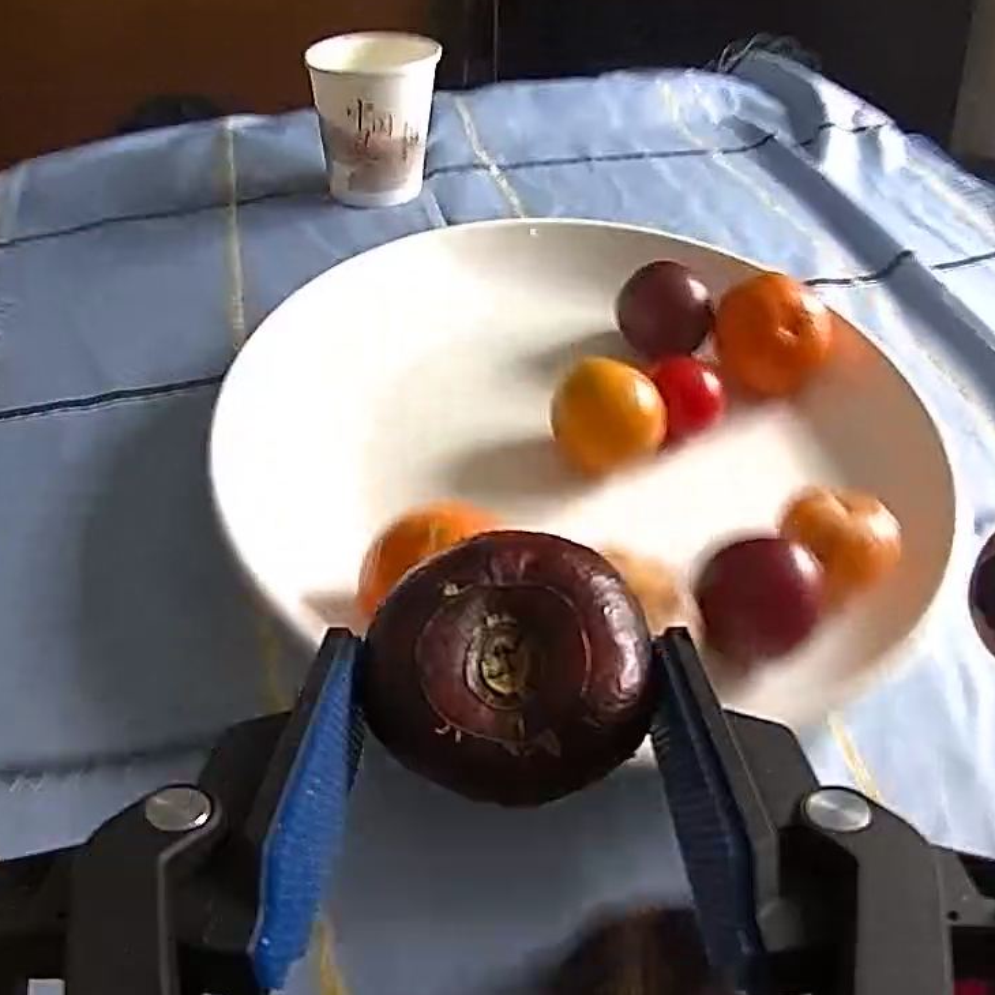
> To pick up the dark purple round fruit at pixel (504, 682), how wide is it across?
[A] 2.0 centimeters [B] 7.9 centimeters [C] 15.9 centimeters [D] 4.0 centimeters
[D] 4.0 centimeters
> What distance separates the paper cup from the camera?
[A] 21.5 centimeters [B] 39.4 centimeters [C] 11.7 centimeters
[B] 39.4 centimeters
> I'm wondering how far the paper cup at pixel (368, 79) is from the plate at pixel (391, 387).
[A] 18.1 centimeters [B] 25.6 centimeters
[A] 18.1 centimeters
